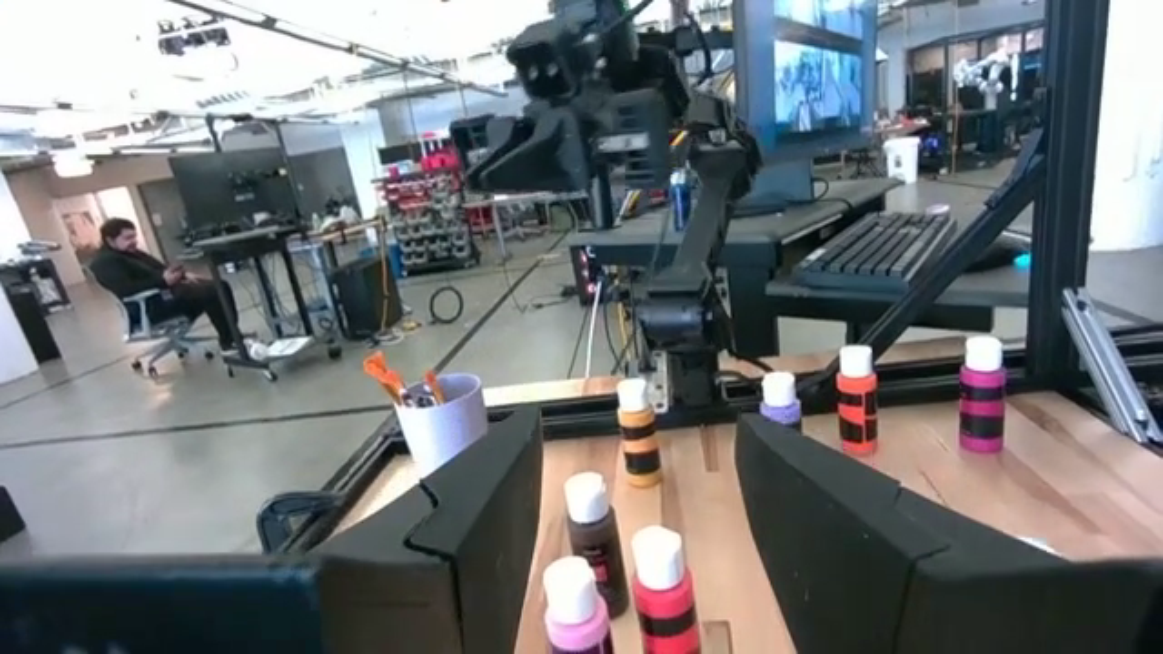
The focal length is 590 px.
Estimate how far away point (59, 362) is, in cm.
488.1
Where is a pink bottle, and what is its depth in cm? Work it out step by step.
Pixel: (575, 605)
Edges: (547, 611), (604, 602)
Span in the image = sqrt((604 - 547)^2 + (611 - 602)^2) = 58 px
Actual span ≈ 3.1 cm
Distance from the camera = focal length * actual span / span in the image = 590 * 3.1 / 58 = 31.5 cm
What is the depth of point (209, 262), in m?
3.62
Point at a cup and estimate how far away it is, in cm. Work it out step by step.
Pixel: (442, 427)
Edges: (408, 444), (483, 390)
Span in the image = sqrt((483 - 408)^2 + (444 - 390)^2) = 92 px
Actual span ≈ 7.7 cm
Distance from the camera = focal length * actual span / span in the image = 590 * 7.7 / 92 = 49.4 cm
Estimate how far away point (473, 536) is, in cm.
6.6
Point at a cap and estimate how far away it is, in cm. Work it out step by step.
Pixel: (656, 544)
Edges: (654, 525), (661, 588)
Span in the image = sqrt((661 - 654)^2 + (588 - 525)^2) = 63 px
Actual span ≈ 3.2 cm
Distance from the camera = focal length * actual span / span in the image = 590 * 3.2 / 63 = 30.0 cm
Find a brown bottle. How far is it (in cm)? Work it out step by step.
Pixel: (595, 544)
Edges: (582, 472), (607, 606)
Span in the image = sqrt((607 - 582)^2 + (606 - 472)^2) = 136 px
Actual span ≈ 9.2 cm
Distance from the camera = focal length * actual span / span in the image = 590 * 9.2 / 136 = 39.9 cm
